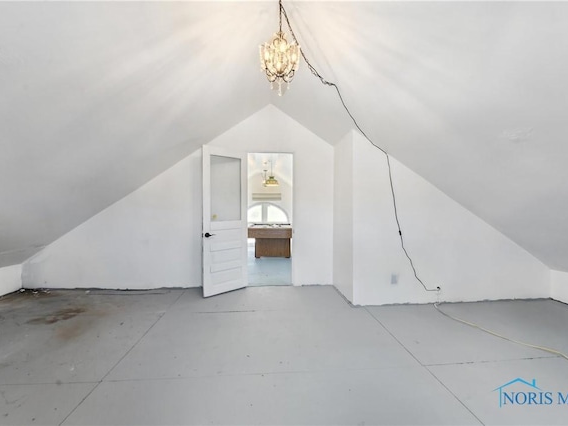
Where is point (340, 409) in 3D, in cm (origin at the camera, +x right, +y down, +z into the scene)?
(35, 121, 149)

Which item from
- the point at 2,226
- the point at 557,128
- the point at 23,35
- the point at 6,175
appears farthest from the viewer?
the point at 2,226

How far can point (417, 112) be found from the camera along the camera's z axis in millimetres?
2172

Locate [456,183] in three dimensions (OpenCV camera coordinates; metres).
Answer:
(1.99, -0.34, 2.79)

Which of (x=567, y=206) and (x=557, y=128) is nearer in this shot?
(x=557, y=128)

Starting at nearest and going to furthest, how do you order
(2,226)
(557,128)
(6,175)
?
1. (557,128)
2. (6,175)
3. (2,226)

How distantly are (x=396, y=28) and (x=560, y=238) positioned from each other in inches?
117

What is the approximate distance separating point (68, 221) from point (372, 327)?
4144mm

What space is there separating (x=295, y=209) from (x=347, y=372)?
2.48 meters

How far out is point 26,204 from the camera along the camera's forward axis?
2508mm

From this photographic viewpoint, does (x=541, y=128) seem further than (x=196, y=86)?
No

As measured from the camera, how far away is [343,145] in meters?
3.47

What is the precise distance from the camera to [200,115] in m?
3.06

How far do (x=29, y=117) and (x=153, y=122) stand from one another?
1025mm

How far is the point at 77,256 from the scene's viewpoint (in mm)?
3684

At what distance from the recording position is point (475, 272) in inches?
127

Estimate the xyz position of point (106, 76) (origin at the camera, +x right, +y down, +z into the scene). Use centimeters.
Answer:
(-131, -101, 179)

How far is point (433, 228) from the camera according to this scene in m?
3.14

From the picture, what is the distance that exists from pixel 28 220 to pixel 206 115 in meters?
2.37

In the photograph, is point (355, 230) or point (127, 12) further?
point (355, 230)

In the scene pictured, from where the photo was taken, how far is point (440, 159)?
258 cm

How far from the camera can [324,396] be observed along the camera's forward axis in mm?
1595

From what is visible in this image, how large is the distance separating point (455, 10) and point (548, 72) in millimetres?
641
